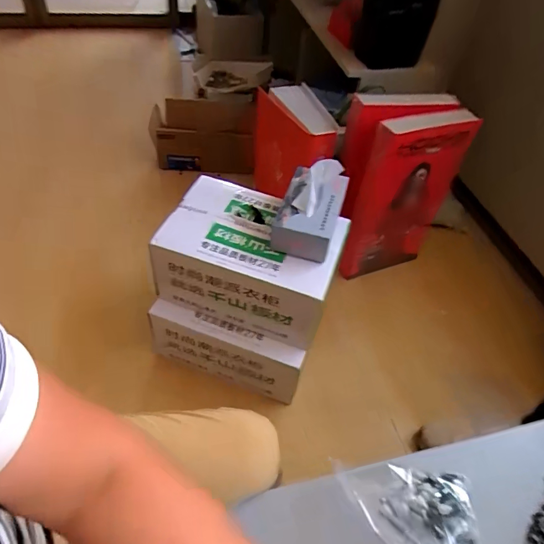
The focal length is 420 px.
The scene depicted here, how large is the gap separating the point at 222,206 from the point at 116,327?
126.7cm

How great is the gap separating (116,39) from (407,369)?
235.6 centimetres

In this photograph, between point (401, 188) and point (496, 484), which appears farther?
point (401, 188)

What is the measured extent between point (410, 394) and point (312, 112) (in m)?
0.938

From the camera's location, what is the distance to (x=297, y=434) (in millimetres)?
1130

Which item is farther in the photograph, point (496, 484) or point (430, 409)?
point (430, 409)

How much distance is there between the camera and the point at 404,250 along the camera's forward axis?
1336 millimetres

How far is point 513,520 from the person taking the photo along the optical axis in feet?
1.681

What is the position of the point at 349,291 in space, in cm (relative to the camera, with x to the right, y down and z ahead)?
(23.7, 6.0, 128.0)

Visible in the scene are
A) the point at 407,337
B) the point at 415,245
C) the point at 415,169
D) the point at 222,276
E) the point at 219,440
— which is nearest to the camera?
the point at 219,440

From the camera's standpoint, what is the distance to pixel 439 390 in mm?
1133

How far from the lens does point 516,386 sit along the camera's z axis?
44.32 inches

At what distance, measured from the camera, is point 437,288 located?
132.9cm

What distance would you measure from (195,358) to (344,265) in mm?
525

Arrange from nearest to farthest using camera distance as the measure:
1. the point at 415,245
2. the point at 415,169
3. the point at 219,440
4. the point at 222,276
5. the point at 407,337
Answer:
1. the point at 219,440
2. the point at 222,276
3. the point at 415,169
4. the point at 407,337
5. the point at 415,245

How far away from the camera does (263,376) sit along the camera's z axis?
978mm

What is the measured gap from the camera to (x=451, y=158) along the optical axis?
1.078 m

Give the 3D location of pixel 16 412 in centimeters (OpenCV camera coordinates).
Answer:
(-13.9, 7.7, 23.0)

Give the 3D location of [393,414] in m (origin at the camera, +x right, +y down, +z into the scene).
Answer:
(0.322, 0.376, 1.115)

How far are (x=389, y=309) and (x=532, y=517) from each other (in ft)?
2.484

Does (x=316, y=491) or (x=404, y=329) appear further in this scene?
(x=404, y=329)

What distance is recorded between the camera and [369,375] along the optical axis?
116.9 cm

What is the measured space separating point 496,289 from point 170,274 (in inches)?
41.11
